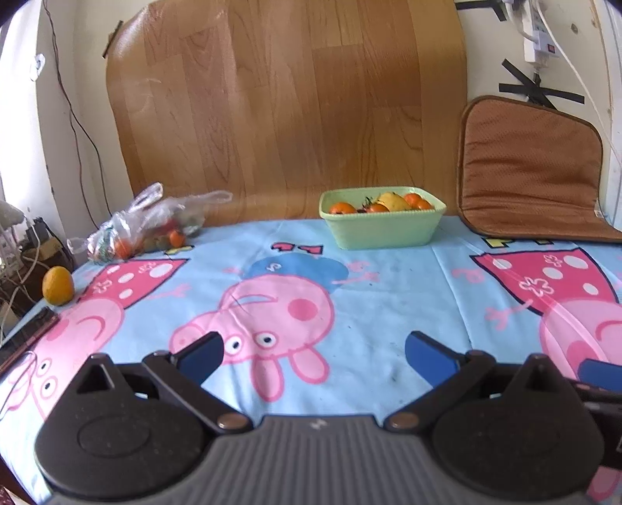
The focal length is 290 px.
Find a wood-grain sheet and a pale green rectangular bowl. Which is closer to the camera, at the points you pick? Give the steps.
Wood-grain sheet: pixel (288, 109), depth ≈ 46.7 cm
Pale green rectangular bowl: pixel (383, 233), depth ≈ 36.3 cm
Comparison: 36.3 < 46.7
Closer to the camera: pale green rectangular bowl
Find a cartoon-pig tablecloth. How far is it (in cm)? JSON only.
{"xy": [389, 280], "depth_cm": 30.7}
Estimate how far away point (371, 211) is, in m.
0.359
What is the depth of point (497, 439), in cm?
4.6
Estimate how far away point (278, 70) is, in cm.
42.9
